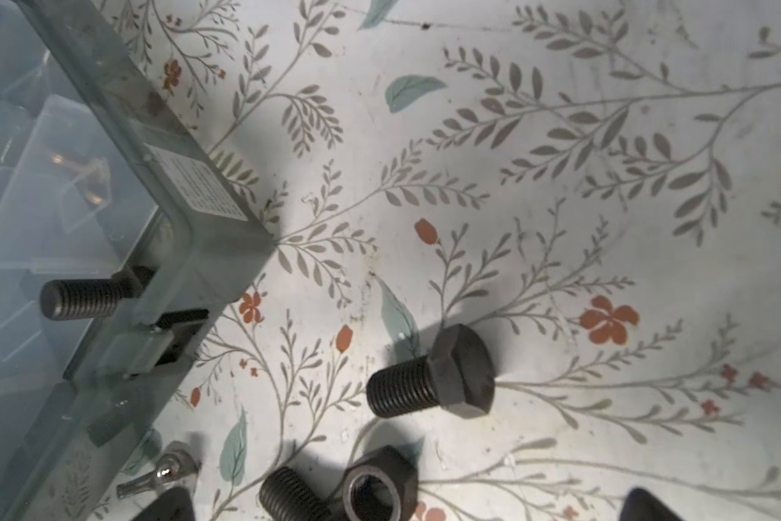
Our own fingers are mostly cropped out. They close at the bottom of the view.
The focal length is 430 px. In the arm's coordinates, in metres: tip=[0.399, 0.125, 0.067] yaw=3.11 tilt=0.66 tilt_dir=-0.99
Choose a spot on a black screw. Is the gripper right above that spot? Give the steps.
Black screw: pixel (430, 381)
Going straight down, the gripper lands at: (478, 441)
Gap right in the picture ≈ -0.011 m
Gap up in the picture ≈ 0.021 m
Picture right, in the arm's axes = (cos(yaw), sin(yaw)) = (cos(3.11), sin(3.11)) = (-1.000, 0.032)
Picture up, in the arm's axes = (-sin(yaw), cos(yaw)) = (-0.032, -1.000)
Move = gap right · picture right + gap up · picture up = -0.011 · (-1.000, 0.032) + 0.021 · (-0.032, -1.000) = (0.010, -0.021) m
Target = tip + move = (0.399, 0.125) + (0.010, -0.021) = (0.409, 0.104) m
Length of the move = √(0.010² + (-0.021)²) = 0.023 m
Lined up (within 0.02 m)? 0.023 ≥ 0.02, so no
